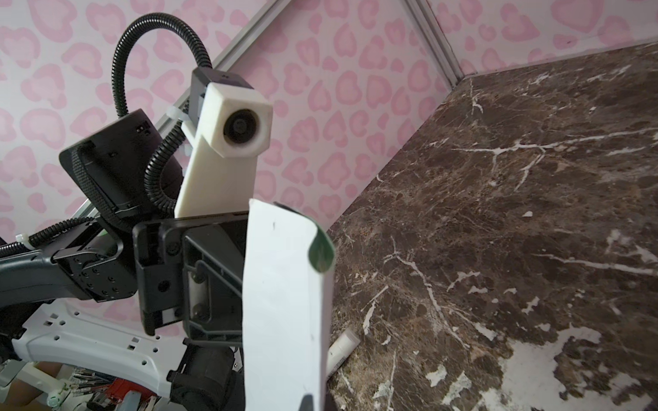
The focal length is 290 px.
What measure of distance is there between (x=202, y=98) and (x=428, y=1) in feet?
2.372

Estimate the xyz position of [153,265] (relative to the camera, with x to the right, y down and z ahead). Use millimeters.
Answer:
(-101, 32, 162)

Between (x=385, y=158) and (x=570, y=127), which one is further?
(x=385, y=158)

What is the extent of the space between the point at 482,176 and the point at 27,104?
818 mm

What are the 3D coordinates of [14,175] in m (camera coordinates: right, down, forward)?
(-0.616, -0.056, 0.548)

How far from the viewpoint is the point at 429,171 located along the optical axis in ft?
1.870

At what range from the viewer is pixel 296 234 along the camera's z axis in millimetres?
91

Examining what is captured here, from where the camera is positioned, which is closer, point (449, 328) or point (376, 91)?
point (449, 328)

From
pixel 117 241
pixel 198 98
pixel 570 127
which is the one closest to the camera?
pixel 198 98

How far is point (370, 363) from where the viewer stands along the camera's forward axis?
0.376m

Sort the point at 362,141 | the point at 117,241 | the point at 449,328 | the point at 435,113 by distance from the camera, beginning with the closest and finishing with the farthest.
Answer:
the point at 117,241, the point at 449,328, the point at 435,113, the point at 362,141

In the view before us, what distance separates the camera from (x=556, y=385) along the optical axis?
24.6cm

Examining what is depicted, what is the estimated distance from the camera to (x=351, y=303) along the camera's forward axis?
1.547ft

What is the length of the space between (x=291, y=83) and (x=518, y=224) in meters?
0.524

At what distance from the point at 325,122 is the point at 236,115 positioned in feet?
1.919

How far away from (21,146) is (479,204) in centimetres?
82.3

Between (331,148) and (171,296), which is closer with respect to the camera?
(171,296)

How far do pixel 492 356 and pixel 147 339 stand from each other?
1.370ft

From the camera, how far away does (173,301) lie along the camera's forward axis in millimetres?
171

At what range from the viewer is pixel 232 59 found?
0.601 m

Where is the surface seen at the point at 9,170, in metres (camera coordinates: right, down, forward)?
(-0.621, -0.064, 0.544)

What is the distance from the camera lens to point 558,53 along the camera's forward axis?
55.1 centimetres

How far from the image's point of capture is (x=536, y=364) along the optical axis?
0.867ft
